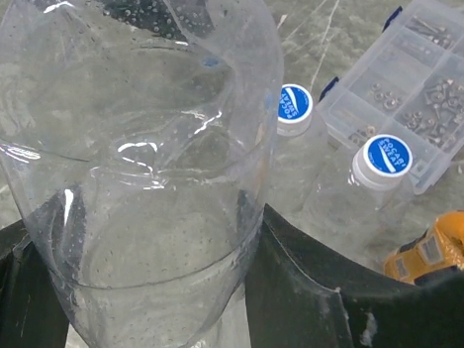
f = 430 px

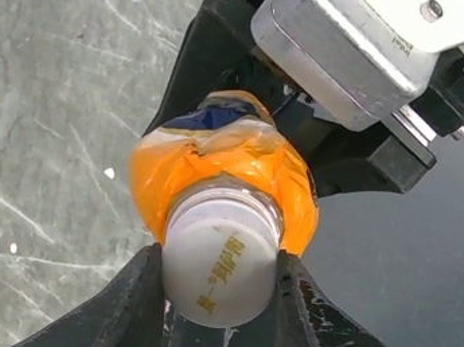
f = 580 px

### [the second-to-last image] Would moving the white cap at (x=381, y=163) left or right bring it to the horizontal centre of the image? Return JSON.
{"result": "left"}

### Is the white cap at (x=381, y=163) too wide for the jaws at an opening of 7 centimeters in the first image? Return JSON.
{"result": false}

